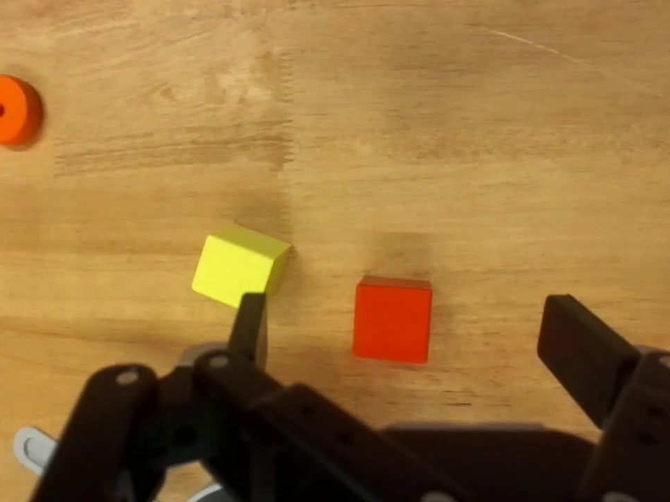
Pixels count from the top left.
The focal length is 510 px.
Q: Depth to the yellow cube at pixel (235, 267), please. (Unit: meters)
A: 0.232 meters
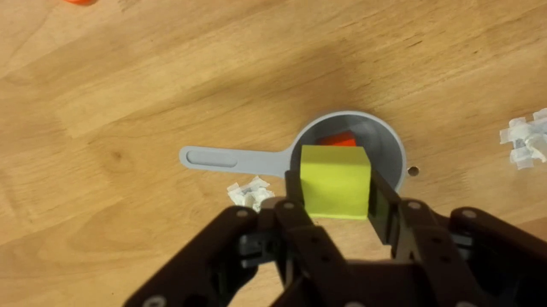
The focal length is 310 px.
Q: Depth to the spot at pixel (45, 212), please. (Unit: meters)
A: 0.343 meters
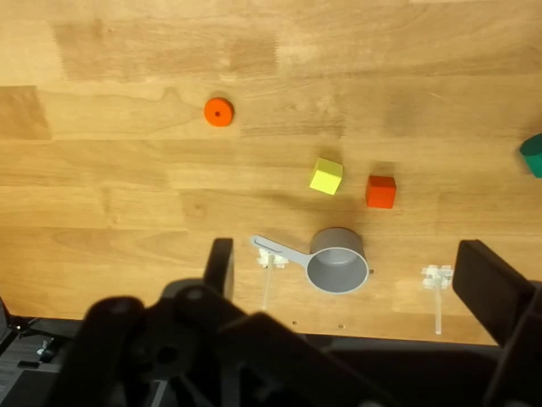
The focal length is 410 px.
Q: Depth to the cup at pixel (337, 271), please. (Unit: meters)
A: 0.621 meters
